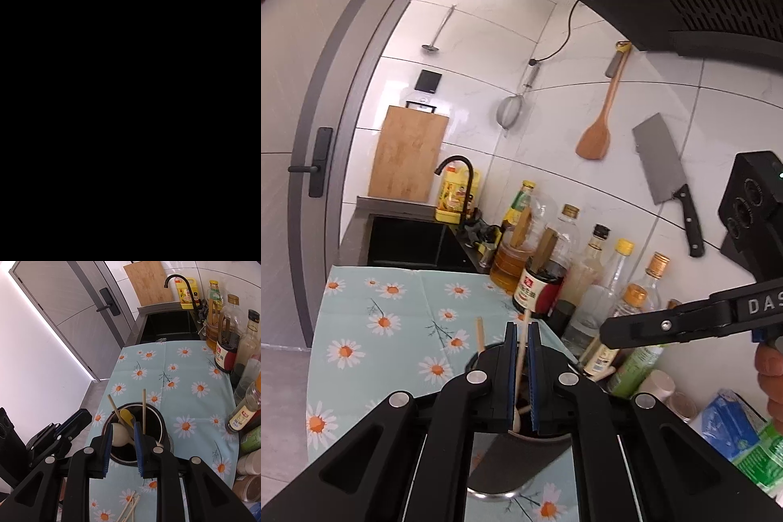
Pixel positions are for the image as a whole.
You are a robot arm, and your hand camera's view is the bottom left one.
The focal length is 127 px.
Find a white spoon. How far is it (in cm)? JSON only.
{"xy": [120, 436], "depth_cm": 20.6}
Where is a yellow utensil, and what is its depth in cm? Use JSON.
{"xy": [127, 417], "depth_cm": 22.0}
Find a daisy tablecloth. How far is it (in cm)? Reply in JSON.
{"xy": [185, 382], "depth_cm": 37.4}
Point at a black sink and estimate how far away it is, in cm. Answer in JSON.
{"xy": [169, 326], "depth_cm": 79.8}
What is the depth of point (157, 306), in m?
0.74
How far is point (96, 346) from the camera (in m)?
1.35
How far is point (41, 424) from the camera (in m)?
1.23
